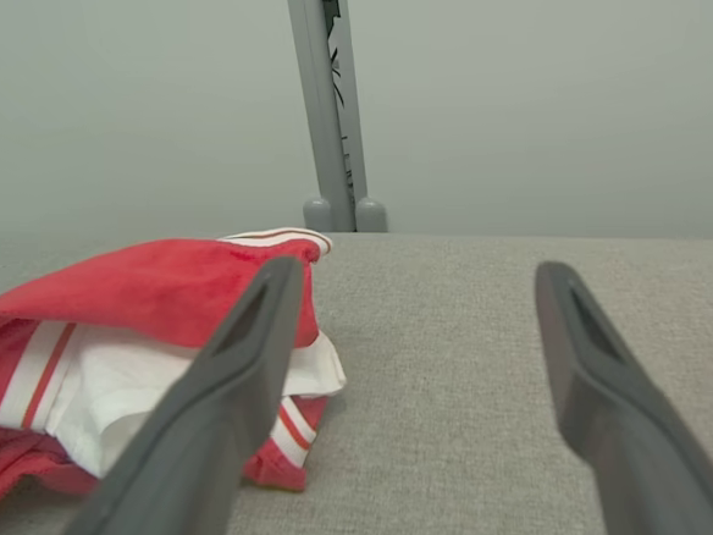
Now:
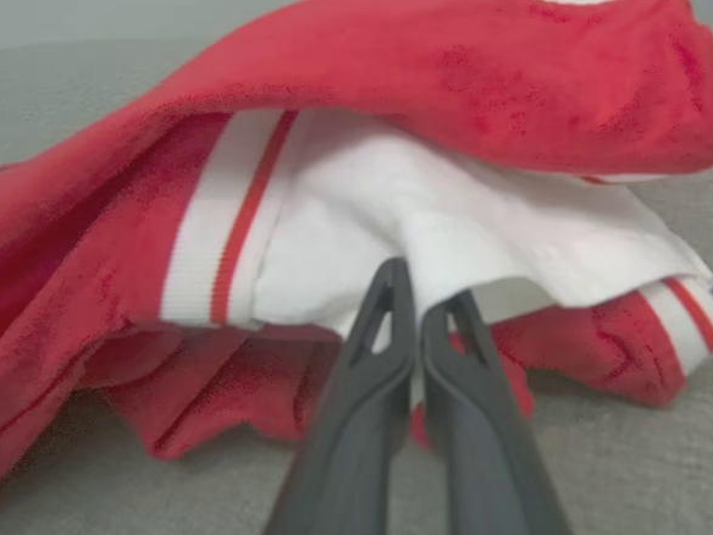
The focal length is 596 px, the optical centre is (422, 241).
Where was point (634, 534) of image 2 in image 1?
out of view
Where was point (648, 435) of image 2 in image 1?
[328, 516]
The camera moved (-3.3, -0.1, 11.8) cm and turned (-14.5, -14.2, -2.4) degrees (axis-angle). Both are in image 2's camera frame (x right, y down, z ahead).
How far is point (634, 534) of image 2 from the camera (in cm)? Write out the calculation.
Match in image 1: out of view, so can't triangulate
Depth ≈ 12.9 cm
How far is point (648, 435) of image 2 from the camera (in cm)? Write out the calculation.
Match in image 1: (328, 516)
Lens distortion: small
With the camera's turn undone = (328, 516) rotated by (14.5, 14.2, 2.4) degrees = (471, 346)
Disparity in x = 471 - 648 = -177 px
Pixels from centre = 471 - 422 = 49 px
Depth = (focal length * move right - pixels from centre * move ahead) / disparity = (596 * (-3.3) - 49 * 11.8) / (-177) = (-1966.8 - 578.2) / (-177) = -2545 / (-177) = 14.4 cm
